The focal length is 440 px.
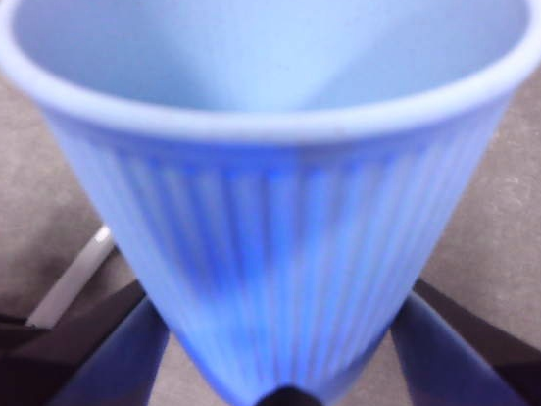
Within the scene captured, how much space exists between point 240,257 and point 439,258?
344 mm

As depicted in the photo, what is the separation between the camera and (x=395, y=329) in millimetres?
118

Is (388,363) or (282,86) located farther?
(388,363)

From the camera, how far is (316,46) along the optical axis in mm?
105

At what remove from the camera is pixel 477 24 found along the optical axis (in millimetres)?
73

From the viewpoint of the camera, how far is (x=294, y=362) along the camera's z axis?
0.086 m

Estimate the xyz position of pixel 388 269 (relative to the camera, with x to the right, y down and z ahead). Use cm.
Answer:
(1.9, 1.0, 6.9)

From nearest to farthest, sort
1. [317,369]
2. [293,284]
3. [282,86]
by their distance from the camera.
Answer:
1. [293,284]
2. [317,369]
3. [282,86]

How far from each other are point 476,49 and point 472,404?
0.065 metres

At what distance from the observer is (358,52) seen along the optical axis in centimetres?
10.0

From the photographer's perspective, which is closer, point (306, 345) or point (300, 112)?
point (306, 345)

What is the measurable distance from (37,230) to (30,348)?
37.1cm

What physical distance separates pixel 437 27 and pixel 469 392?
70mm

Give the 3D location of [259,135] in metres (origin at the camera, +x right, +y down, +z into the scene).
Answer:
(-0.001, -0.007, 0.045)

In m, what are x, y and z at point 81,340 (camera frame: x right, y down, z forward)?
(-0.036, 0.026, 0.086)

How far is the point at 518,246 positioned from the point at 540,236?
2.4cm

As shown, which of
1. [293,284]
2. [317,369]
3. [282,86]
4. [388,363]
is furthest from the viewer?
[388,363]

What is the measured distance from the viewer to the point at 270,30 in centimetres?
10.5

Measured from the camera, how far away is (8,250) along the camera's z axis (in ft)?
1.314

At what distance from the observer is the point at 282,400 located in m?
0.083

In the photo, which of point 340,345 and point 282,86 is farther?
point 282,86

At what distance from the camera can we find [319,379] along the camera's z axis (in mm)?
94

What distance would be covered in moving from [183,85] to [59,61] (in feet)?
0.118
